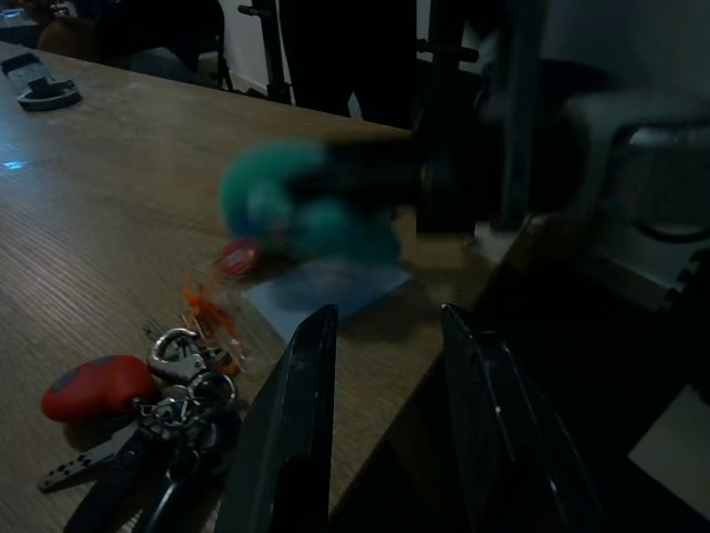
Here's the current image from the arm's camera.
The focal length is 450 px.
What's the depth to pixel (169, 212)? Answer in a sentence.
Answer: Along the camera's viewing axis, pixel (169, 212) is 34 cm out.
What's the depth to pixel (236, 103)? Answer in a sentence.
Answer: Along the camera's viewing axis, pixel (236, 103) is 52 cm out.
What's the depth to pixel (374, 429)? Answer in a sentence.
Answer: Along the camera's viewing axis, pixel (374, 429) is 20 cm out.
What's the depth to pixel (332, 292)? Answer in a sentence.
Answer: Along the camera's viewing axis, pixel (332, 292) is 27 cm out.
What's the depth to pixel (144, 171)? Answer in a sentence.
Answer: Along the camera's viewing axis, pixel (144, 171) is 39 cm out.
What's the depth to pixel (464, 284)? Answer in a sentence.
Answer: Along the camera's viewing axis, pixel (464, 284) is 27 cm out.
